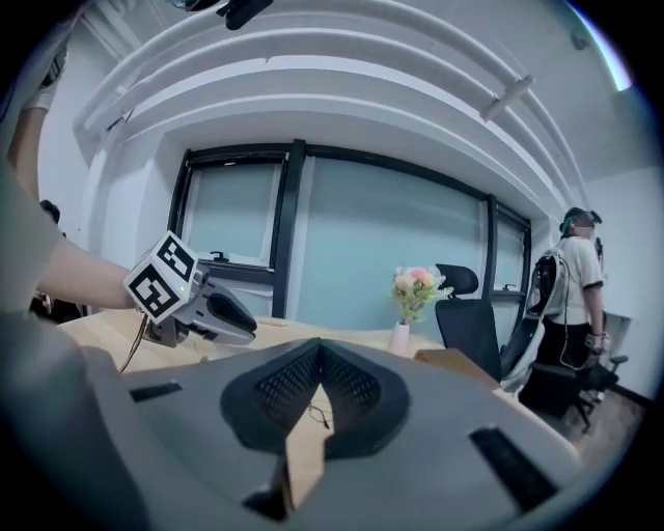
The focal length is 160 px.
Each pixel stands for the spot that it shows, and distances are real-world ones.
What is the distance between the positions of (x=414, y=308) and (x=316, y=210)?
0.803m

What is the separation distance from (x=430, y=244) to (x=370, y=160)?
72.9 cm

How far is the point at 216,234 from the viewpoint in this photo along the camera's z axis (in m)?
0.958

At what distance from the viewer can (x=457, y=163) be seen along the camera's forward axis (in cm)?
77.5

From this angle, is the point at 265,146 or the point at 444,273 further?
the point at 265,146

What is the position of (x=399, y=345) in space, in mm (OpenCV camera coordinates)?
(217, 242, 411)

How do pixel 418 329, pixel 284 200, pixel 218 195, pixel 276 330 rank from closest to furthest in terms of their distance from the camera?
pixel 276 330, pixel 284 200, pixel 218 195, pixel 418 329

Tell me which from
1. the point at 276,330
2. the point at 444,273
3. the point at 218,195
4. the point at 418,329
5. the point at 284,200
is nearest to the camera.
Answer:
the point at 276,330

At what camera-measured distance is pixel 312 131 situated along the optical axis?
764 mm

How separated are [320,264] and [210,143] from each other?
1.205m

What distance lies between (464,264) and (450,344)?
879mm

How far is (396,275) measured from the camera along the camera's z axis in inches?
19.39

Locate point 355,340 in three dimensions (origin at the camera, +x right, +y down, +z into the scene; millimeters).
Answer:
(106, 285, 548)

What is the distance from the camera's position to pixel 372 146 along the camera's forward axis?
0.850 metres

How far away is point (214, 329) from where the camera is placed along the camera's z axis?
0.178 meters

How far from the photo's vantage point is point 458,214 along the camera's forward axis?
1.027 metres

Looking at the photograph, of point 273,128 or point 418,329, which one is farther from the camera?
point 418,329

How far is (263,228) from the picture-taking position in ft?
3.192

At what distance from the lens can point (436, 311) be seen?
573 mm

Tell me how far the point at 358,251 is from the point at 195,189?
51.66 inches

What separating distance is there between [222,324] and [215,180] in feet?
4.018

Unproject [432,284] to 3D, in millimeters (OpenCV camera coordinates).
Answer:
(303, 58, 401)

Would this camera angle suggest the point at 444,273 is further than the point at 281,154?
No
